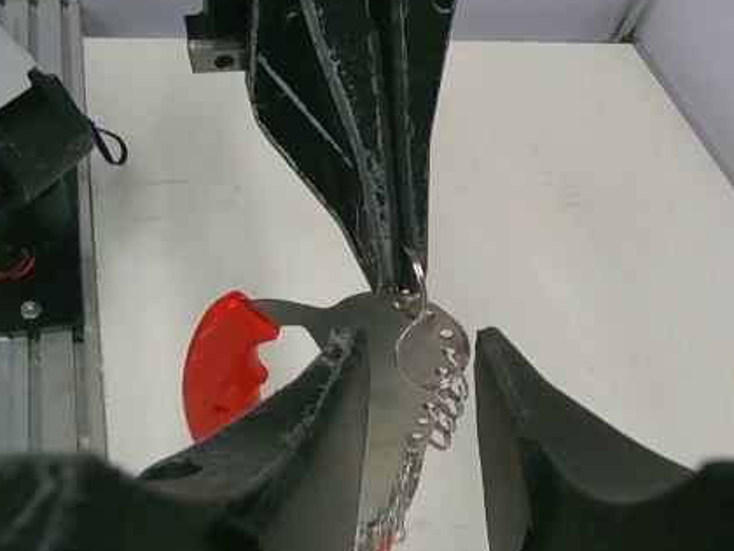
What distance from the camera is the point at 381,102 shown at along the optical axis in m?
0.173

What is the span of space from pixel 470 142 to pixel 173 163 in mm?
310

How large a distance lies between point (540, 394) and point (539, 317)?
1.754 ft

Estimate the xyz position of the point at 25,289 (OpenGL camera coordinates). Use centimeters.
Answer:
(-25.9, -1.0, -54.2)

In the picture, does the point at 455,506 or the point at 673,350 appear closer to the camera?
the point at 455,506

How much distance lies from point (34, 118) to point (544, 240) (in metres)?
0.456

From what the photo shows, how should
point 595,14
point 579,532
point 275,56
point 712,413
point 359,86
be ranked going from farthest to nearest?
point 595,14 → point 712,413 → point 275,56 → point 359,86 → point 579,532

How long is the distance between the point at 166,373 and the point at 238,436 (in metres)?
0.463

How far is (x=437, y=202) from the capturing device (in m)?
0.680

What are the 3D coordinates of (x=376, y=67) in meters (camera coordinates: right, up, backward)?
(0.003, 0.052, -0.170)

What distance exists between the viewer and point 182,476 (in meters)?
0.073

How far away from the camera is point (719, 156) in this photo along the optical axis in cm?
81.4

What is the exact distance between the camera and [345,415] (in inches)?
3.93

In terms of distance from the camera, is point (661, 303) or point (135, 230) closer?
point (135, 230)

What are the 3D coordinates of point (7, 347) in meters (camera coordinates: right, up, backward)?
(-0.261, -0.052, -0.521)

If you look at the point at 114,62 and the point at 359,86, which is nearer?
the point at 359,86

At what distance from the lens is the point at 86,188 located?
0.609 meters

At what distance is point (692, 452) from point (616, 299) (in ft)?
0.517

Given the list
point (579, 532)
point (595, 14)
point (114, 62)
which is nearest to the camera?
point (579, 532)

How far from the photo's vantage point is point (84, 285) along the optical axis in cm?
55.6

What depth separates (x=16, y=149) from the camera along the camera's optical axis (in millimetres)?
459

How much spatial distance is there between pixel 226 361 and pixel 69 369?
35.0 centimetres

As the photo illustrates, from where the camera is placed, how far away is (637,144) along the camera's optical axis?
79.5cm
